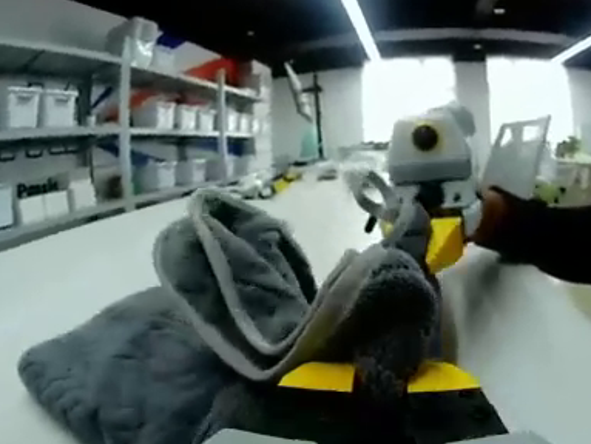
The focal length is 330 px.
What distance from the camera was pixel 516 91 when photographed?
446.8 cm

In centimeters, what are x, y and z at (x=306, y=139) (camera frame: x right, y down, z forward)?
(6.3, -56.9, 222.2)

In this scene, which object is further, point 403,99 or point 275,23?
point 403,99

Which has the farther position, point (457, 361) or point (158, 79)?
point (158, 79)

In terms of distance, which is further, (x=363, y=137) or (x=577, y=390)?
(x=363, y=137)

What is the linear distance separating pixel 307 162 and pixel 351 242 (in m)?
1.644

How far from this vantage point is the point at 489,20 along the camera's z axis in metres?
3.405

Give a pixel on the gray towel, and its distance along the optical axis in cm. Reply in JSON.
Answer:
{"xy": [130, 367], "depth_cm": 17.8}

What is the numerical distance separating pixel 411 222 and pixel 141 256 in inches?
19.03

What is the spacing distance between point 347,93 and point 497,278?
604.0 centimetres

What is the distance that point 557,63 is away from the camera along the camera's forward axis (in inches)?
155.21

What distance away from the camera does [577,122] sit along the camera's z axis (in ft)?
12.997

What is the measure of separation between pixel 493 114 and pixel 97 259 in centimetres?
599.7

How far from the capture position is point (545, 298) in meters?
0.217

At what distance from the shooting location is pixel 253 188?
1.177 m

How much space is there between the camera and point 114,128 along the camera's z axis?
218.1cm

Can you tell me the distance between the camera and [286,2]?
127.83 inches

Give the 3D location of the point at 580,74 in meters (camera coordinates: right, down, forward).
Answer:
(4.998, -2.758, 3.761)
